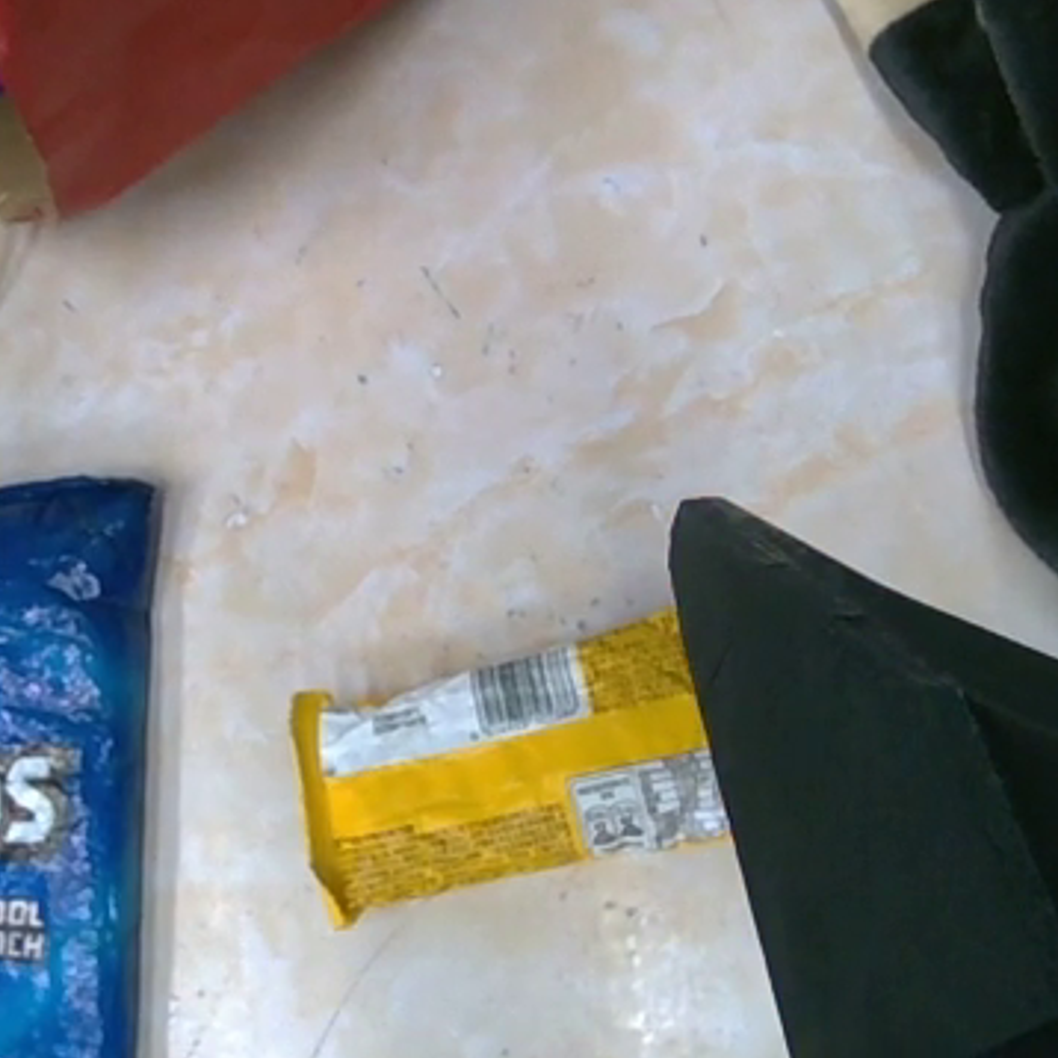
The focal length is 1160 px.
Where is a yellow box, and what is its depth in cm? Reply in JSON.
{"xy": [521, 760], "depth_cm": 31.0}
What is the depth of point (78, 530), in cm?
38.0
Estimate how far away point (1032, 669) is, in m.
0.090
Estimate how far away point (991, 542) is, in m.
0.300
